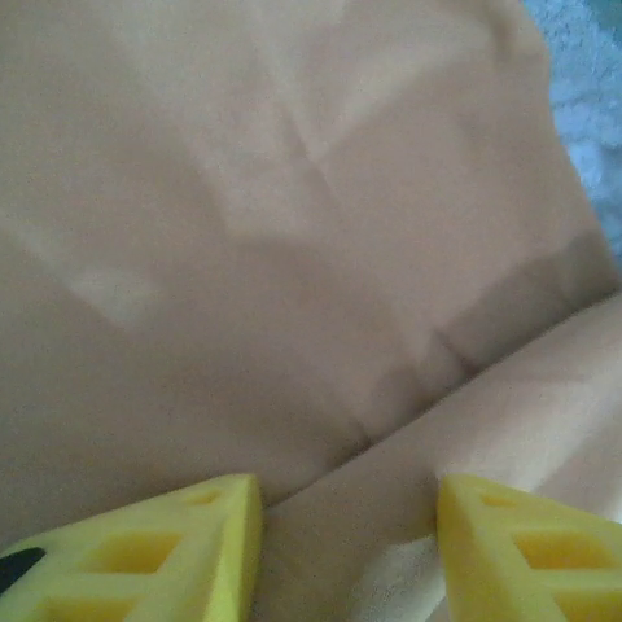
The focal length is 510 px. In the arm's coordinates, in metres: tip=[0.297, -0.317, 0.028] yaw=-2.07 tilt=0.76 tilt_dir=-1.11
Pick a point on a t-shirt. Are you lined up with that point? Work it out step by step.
T-shirt: at (526, 402)
Spot straight below the gripper: (345, 503)
Offset right in the image ≈ 0.039 m
Offset up in the image ≈ 0.018 m
Image right, in the arm's axes = (cos(yaw), sin(yaw)) = (cos(-2.07), sin(-2.07)) = (-0.479, -0.878)
Image up, in the arm's axes = (-sin(yaw), cos(yaw)) = (0.878, -0.479)
Move = offset right * image right + offset up * image up = 0.039 * (-0.479, -0.878) + 0.018 * (0.878, -0.479) = (-0.003, -0.043) m
Goal = tip + move = (0.297, -0.317) + (-0.003, -0.043) = (0.294, -0.360) m
Length of the move = sqrt((-0.003)^2 + (-0.043)^2) = 0.043 m
Lined up (within 0.02 m)? 0.043 >= 0.02, so no
